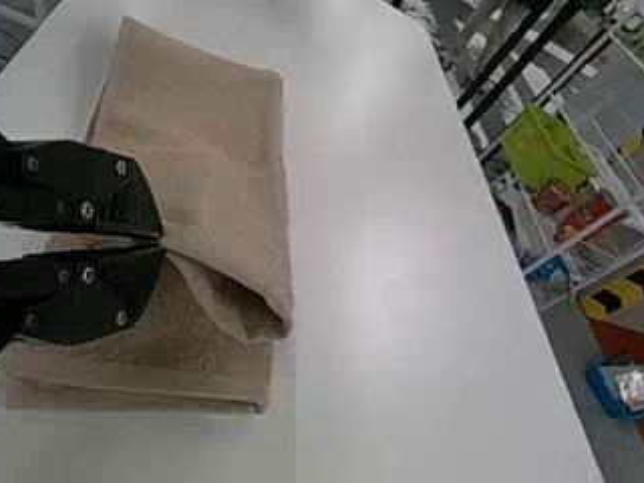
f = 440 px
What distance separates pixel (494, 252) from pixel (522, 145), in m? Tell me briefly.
Just about 1.49 meters.
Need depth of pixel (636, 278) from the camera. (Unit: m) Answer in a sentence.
It's about 2.03 meters away.
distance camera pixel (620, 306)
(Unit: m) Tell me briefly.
2.11 meters or so.
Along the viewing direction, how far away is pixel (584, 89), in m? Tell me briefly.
Roughly 2.33 meters from the viewpoint.
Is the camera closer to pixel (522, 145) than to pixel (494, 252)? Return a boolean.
false
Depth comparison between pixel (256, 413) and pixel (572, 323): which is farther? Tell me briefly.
Pixel (572, 323), by depth.
